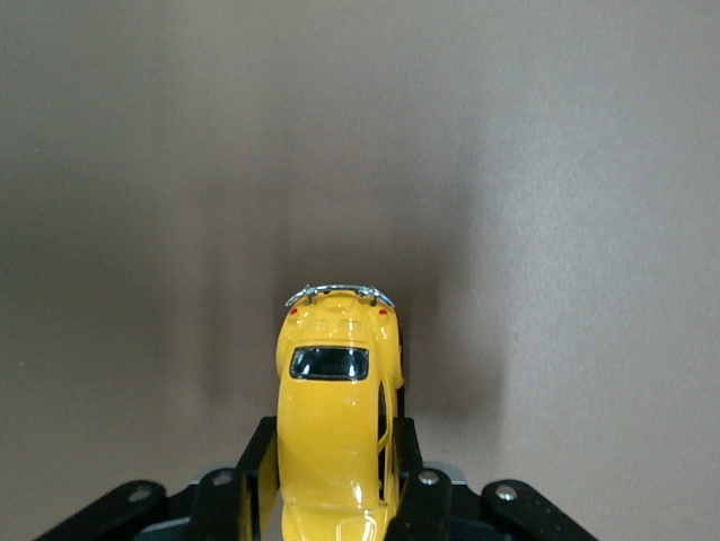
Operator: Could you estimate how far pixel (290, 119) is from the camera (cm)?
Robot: 16.8 centimetres
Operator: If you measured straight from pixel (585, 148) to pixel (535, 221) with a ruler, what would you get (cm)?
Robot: 3.0 centimetres
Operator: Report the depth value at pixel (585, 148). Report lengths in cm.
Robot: 15.4 centimetres
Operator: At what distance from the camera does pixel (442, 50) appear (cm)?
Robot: 15.7 centimetres
